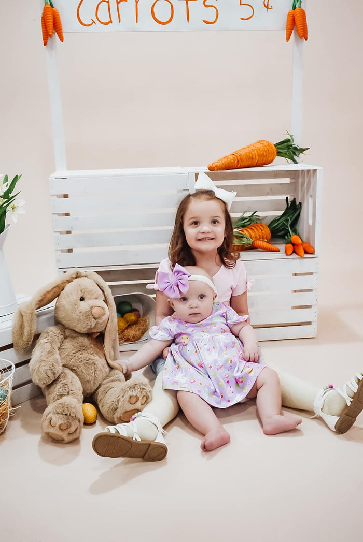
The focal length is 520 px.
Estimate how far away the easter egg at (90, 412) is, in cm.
181.3
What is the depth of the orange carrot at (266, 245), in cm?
249.4
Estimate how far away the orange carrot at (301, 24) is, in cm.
241.8
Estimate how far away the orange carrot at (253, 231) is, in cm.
254.9
